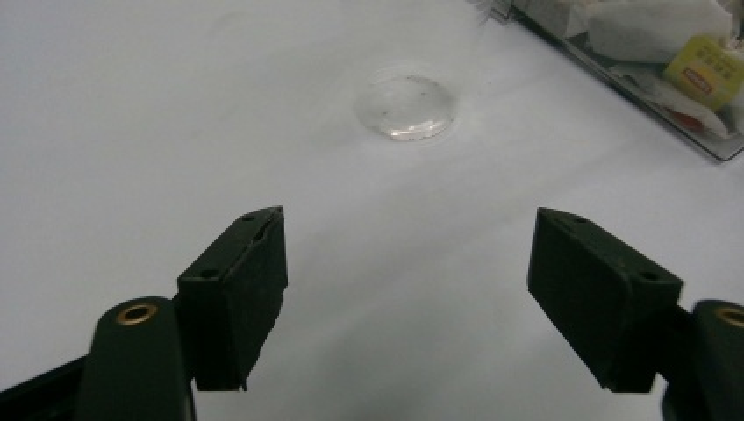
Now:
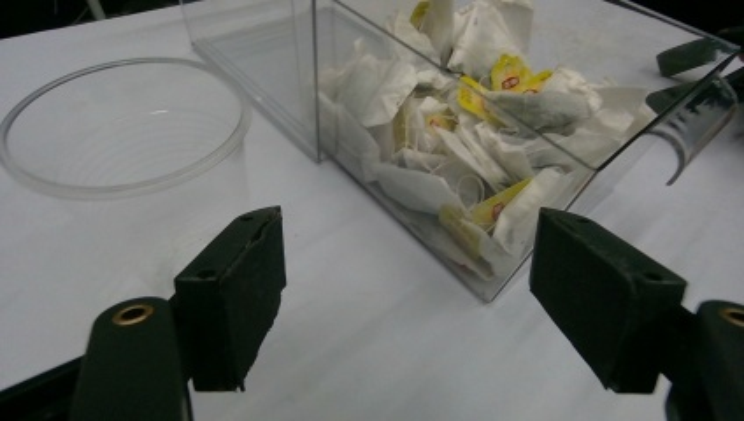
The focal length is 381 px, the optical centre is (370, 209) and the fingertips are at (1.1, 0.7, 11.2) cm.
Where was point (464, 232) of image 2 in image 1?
[717, 70]
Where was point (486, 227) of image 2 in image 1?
out of view
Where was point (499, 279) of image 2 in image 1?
[741, 137]
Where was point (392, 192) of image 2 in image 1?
[605, 41]
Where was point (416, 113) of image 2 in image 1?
out of view
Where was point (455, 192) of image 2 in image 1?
[728, 10]
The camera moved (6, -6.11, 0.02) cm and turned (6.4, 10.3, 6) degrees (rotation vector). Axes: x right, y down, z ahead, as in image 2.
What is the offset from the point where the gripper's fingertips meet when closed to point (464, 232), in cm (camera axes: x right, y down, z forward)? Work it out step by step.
Match in image 1: (717, 70)
Lens distortion: small
With the camera's turn undone = (717, 70) rotated by (-6.4, -10.3, -6) degrees = (588, 104)
Shift in y = 104 − 232 = -128 px
Pixels from centre = 104 − 209 = -105 px
Depth = (focal length × move down − pixels from centre × move ahead) ÷ shift = (381 × (-6.11) − (-105) × 0.02) ÷ (-128) = (-2327.91 − (-2.1)) ÷ (-128) = -2325.81 ÷ (-128) = 18.2 cm
Right of the camera = (x − centre x) × depth ÷ focal length = (464 − 370) × 18.2 ÷ 381 = 4.5 cm
Down from the camera = (y − centre y) × depth ÷ focal length = (232 − 209) × 18.2 ÷ 381 = 1.1 cm
Offset = (right, down, depth) − fingertips = (4.5, 1.1, 18.2) − (1.1, 0.7, 11.2) = (3.4, 0.4, 7.0) cm
If I closed now, would that point be between the fingertips? no
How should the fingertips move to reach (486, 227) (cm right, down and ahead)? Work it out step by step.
Match in image 1: out of view, so can't triangulate
Estimated depth ≈ 17.1 cm
Right of the camera = (x − centre x) × depth ÷ focal length = (486 − 370) × 17.1 ÷ 381 = 5.2 cm
Down from the camera = (y − centre y) × depth ÷ focal length = (227 − 209) × 17.1 ÷ 381 = 0.8 cm
Offset = (right, down, depth) − fingertips = (5.2, 0.8, 17.1) − (1.1, 0.7, 11.2) = (4.1, 0.1, 5.9) cm
If I closed now, would that point be between the fingertips? no
